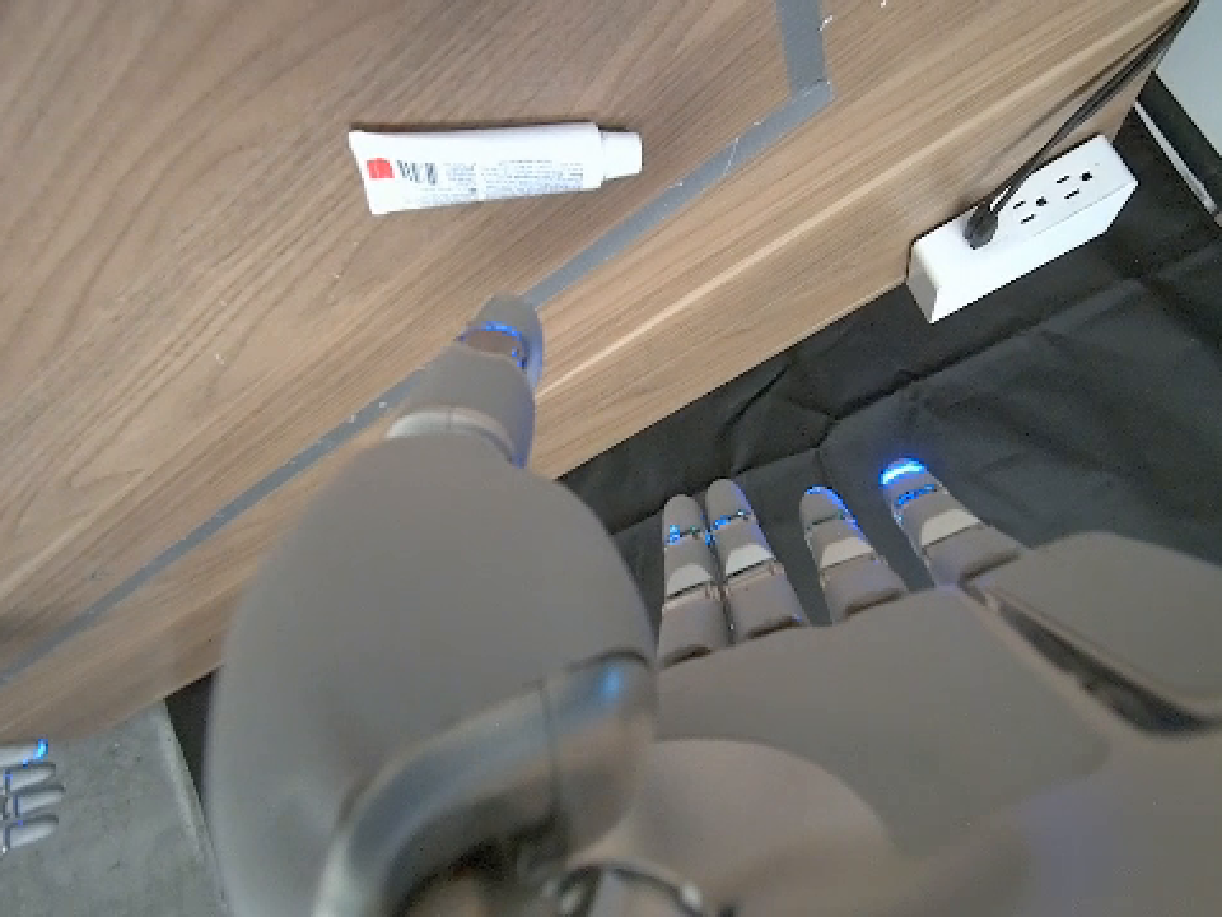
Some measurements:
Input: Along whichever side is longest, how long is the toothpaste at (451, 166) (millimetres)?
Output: My estimate is 119 millimetres.
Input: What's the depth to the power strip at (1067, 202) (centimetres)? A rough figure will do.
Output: Roughly 42 centimetres from the viewpoint.
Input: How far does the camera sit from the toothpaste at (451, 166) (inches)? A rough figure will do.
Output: Looks like 9 inches.
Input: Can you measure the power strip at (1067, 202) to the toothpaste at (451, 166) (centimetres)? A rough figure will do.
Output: About 45 centimetres apart.
